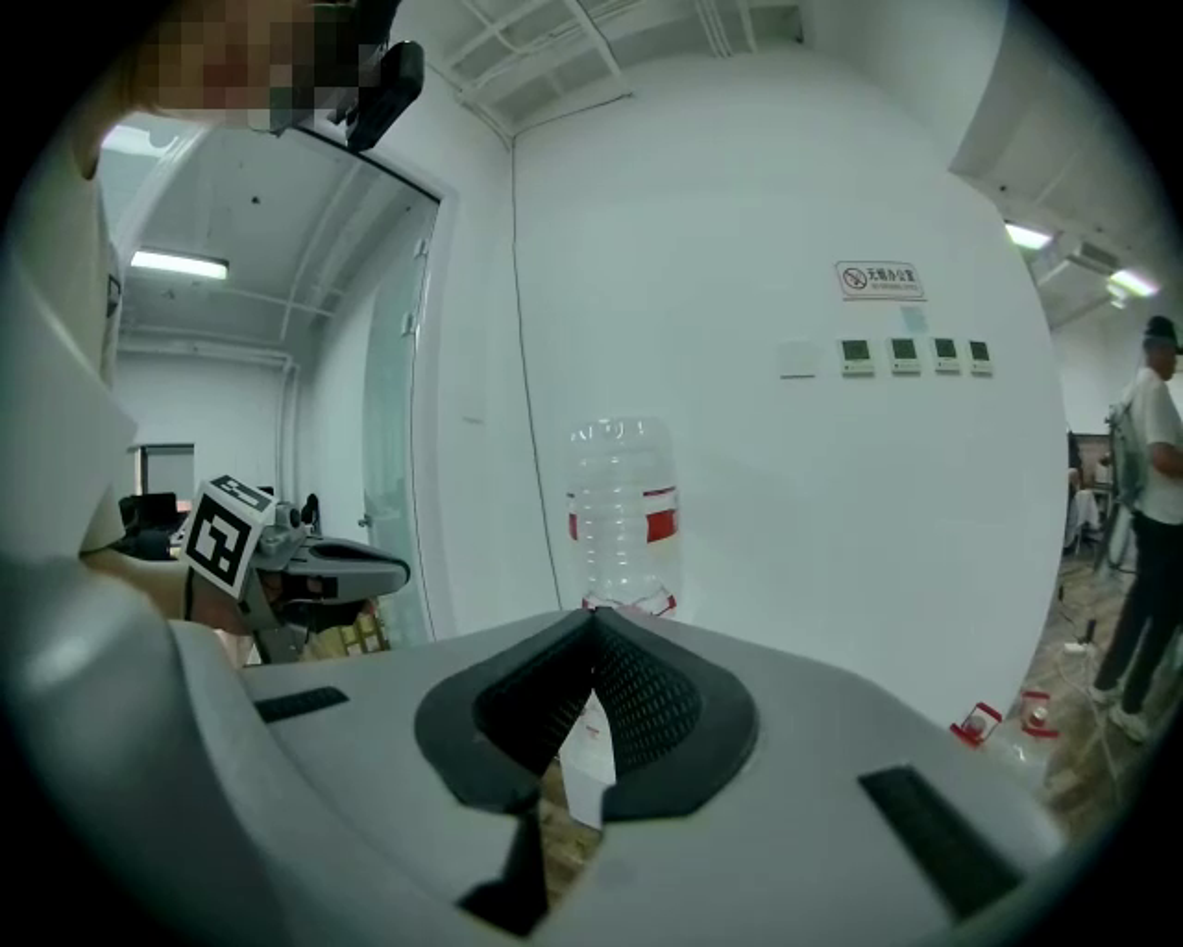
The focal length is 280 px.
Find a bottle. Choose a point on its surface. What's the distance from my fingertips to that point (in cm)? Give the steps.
Where the fingertips would meet: at (575, 604), depth ≈ 10.7 cm
Bottle: at (625, 504), depth ≈ 52.6 cm
Forward = object depth − fingertip depth = 52.6 − 10.7 = 41.9 cm
Right of the fingertips ≈ 7.0 cm
Down from the fingertips ≈ 0.6 cm
Straight-line distance = √(forward² + right² + down²) = √(41.9² + 7.0² + 0.6²) = 42.5 cm
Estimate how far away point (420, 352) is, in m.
0.78
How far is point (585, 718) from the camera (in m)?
0.57
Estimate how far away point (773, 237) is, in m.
0.55
